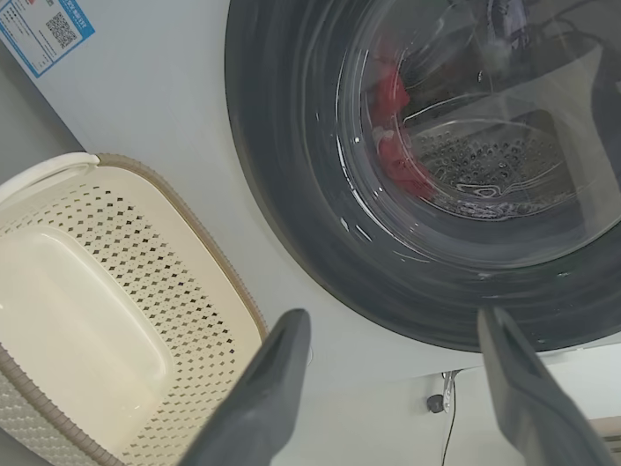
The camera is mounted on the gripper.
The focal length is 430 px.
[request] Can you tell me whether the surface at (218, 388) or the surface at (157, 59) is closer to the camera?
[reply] The surface at (157, 59).
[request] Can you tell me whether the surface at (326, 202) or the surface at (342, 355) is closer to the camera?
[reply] The surface at (326, 202).
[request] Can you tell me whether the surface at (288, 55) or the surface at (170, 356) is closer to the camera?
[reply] The surface at (288, 55).
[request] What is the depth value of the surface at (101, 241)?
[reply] ~472 mm.
